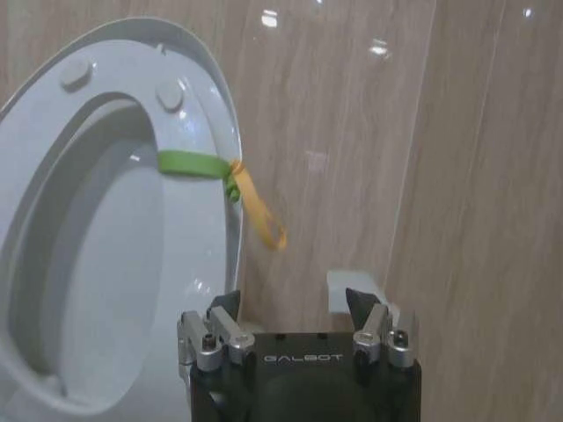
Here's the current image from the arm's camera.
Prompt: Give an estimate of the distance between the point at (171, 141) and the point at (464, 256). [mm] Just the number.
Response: 386

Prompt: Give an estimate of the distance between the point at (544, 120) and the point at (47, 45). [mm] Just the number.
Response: 891

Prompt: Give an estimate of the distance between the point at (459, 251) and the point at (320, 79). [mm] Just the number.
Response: 363

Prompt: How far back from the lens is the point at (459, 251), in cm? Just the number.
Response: 38.9

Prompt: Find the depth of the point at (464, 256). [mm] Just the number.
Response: 376

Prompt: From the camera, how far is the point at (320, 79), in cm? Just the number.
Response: 59.4

